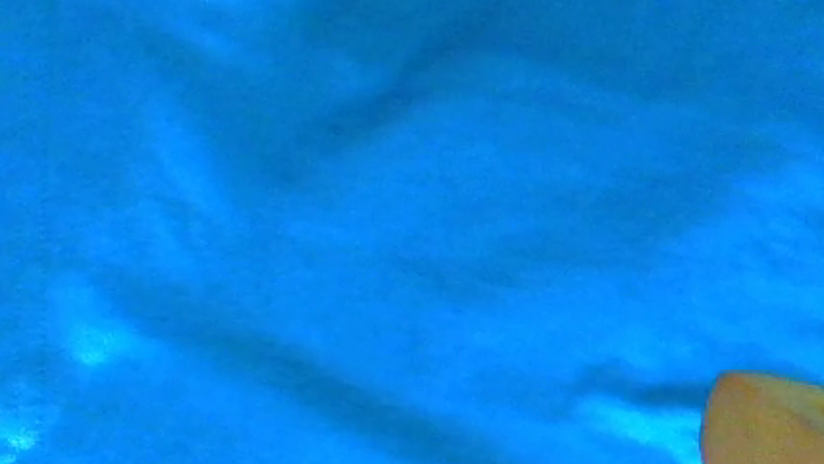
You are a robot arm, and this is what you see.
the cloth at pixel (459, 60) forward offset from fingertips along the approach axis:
4 inches
